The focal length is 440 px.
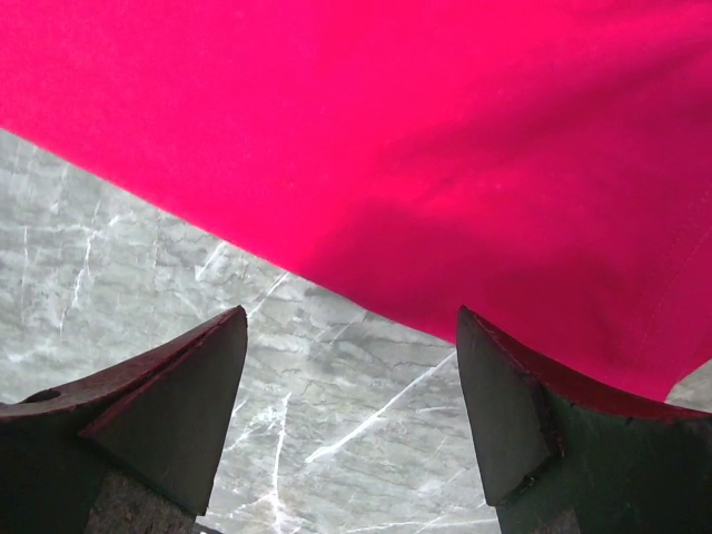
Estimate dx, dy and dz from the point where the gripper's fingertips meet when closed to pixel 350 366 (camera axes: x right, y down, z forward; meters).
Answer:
(-0.001, 0.028, 0.053)

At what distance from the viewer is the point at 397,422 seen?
21.2 cm

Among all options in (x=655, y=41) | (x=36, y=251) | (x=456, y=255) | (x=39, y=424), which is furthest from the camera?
(x=36, y=251)

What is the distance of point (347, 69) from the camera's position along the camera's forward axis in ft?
0.467

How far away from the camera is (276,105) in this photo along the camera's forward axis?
152 mm

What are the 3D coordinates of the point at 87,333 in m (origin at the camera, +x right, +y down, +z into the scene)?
(-0.147, 0.036, 0.229)

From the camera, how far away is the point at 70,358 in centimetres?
24.2

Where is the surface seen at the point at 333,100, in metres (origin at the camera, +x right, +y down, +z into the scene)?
(-0.011, -0.056, 0.148)

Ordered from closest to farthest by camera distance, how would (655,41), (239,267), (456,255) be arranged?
(655,41), (456,255), (239,267)

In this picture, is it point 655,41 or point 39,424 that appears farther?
point 655,41

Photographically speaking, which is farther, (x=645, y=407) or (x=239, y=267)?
(x=239, y=267)

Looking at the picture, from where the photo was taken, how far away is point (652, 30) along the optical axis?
12.2 cm

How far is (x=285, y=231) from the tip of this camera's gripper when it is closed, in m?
0.048

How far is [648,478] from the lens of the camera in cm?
5.2

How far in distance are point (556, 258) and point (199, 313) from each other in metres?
0.157

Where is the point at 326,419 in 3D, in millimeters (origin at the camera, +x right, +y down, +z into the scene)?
(-19, 79, 222)

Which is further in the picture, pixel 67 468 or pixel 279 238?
pixel 279 238

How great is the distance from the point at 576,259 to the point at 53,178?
0.216m

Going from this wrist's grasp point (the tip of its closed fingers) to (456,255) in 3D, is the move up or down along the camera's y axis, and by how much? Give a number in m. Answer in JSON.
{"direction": "up", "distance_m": 0.022}

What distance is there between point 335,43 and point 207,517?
297mm

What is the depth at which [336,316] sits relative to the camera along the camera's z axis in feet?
0.626

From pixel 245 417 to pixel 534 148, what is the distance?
0.631ft

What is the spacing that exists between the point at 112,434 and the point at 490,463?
0.273 ft

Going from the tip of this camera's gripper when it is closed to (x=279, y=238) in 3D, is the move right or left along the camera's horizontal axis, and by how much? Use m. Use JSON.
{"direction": "left", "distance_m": 0.029}

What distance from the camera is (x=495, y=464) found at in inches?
3.99

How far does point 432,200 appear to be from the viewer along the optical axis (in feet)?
0.512

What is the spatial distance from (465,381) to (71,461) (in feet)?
0.335
